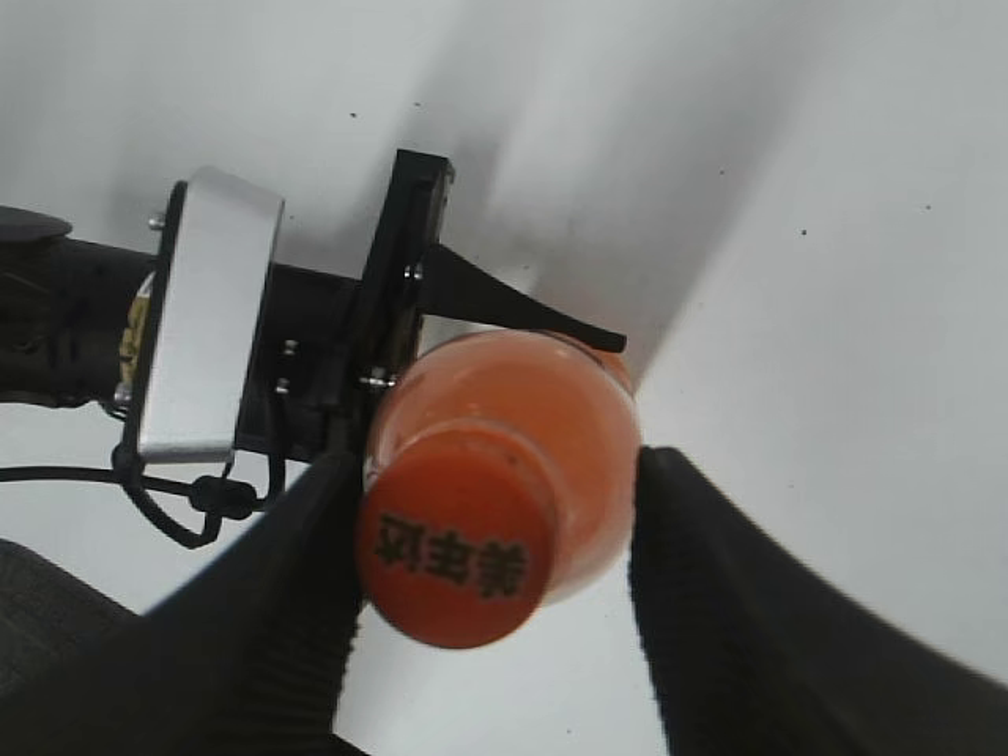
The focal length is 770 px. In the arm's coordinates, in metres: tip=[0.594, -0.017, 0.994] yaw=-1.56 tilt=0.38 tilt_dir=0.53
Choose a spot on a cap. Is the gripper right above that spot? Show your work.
Cap: pixel (460, 542)
Going straight down, the gripper lands at: (500, 511)
Gap right in the picture ≈ -0.002 m
Gap up in the picture ≈ 0.002 m
Picture right, in the arm's axes = (cos(yaw), sin(yaw)) = (cos(-1.56), sin(-1.56)) = (0.011, -1.000)
Picture up, in the arm's axes = (-sin(yaw), cos(yaw)) = (1.000, 0.011)
Move = gap right * picture right + gap up * picture up = -0.002 * (0.011, -1.000) + 0.002 * (1.000, 0.011) = (0.002, 0.002) m
New position = tip + move = (0.594, -0.017) + (0.002, 0.002) = (0.596, -0.015) m
Length of the move = sqrt(0.002^2 + 0.002^2) = 0.003 m
Lined up (within 0.02 m)? 0.003 < 0.02, so yes
